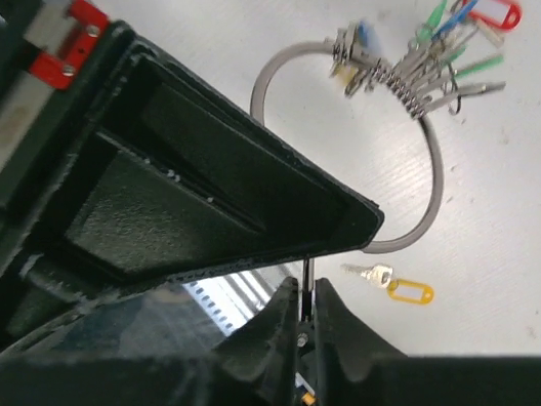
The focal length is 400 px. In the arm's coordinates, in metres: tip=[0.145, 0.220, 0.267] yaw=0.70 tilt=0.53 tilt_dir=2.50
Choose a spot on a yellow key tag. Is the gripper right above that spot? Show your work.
Yellow key tag: at (404, 290)
Spot straight below the gripper: (344, 163)
Gap right in the image ≈ 0.067 m
Gap up in the image ≈ -0.131 m
Image right, in the arm's axes = (cos(yaw), sin(yaw)) = (cos(0.70), sin(0.70)) = (0.765, 0.644)
Image up, in the arm's axes = (-sin(yaw), cos(yaw)) = (-0.644, 0.765)
Move = gap right × image right + gap up × image up = 0.067 × (0.765, 0.644) + (-0.131) × (-0.644, 0.765) = (0.136, -0.057) m
Goal = tip + move = (0.145, 0.220) + (0.136, -0.057) = (0.281, 0.163) m
Distance to move = √(0.136² + (-0.057)²) = 0.147 m
Lined up (within 0.02 m)? 0.147 ≥ 0.02, so no
